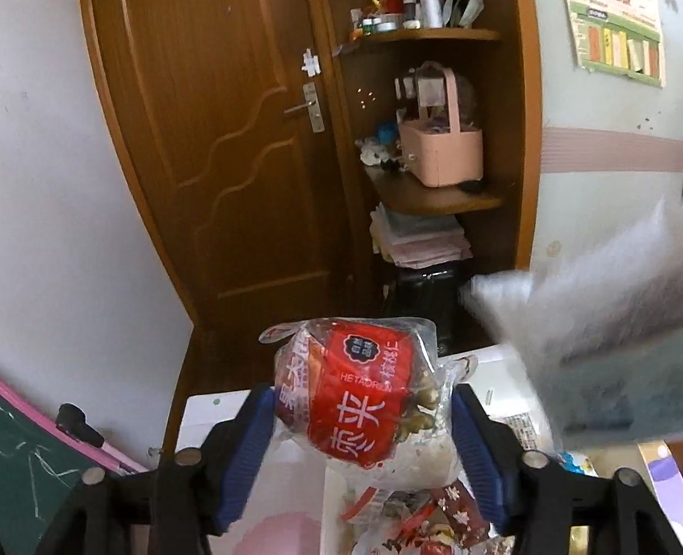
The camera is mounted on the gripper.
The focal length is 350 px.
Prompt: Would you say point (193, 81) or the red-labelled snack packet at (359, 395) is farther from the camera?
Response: Point (193, 81) is the farther one.

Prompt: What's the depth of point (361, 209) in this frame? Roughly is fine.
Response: It's 1365 millimetres away.

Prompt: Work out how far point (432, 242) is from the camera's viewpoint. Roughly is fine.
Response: It's about 1091 millimetres away.

